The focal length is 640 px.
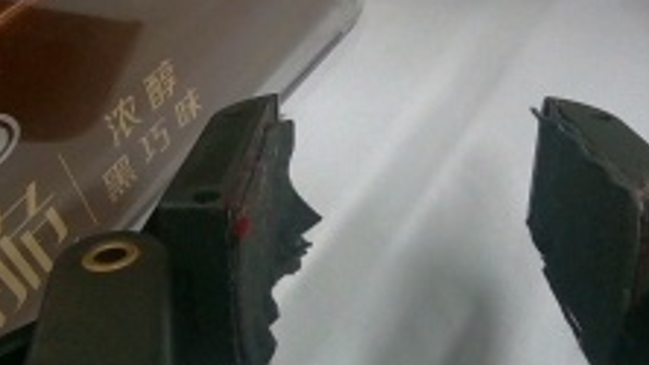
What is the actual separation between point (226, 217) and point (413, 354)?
6.1cm

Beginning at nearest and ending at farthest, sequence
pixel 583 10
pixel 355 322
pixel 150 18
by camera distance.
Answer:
pixel 150 18
pixel 355 322
pixel 583 10

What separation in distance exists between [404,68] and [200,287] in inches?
3.79

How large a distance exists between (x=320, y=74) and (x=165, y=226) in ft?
0.289

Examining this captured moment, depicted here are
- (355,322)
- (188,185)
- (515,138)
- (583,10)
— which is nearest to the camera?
(188,185)

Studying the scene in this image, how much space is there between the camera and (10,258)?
0.093 m

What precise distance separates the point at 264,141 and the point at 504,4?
106 millimetres

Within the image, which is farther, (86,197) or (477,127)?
(477,127)

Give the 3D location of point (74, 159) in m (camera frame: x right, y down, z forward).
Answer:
(-0.037, -0.004, 0.095)

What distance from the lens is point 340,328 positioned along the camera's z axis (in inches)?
4.64

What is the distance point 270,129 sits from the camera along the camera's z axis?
8.5 cm

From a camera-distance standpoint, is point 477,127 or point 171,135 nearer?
point 171,135

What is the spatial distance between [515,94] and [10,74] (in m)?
0.109

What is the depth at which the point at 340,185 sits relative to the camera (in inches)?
5.26

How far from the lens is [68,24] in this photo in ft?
0.269

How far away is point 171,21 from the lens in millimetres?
99

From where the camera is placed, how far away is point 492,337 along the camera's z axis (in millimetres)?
117

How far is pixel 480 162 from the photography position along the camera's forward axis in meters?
0.137

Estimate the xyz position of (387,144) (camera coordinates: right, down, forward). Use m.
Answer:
(0.014, -0.009, 0.140)

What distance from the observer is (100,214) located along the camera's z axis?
4.20 inches

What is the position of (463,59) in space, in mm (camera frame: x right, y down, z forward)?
(34, -30, 153)

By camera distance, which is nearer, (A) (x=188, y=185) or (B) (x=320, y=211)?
(A) (x=188, y=185)

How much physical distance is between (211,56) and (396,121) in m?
0.048
